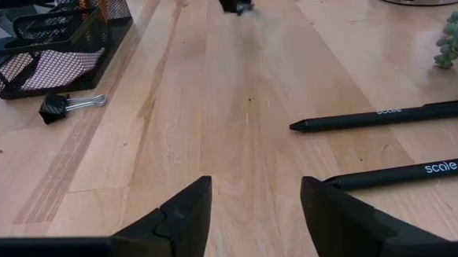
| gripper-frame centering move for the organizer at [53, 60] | Left: 8.8 inches, up: 1.7 inches |
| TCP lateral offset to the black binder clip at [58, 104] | Left: 6.8 inches |
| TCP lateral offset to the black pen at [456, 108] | Right: 6.1 inches |
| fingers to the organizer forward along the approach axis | 8.6 inches |
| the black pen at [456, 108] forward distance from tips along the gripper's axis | 3.5 inches |
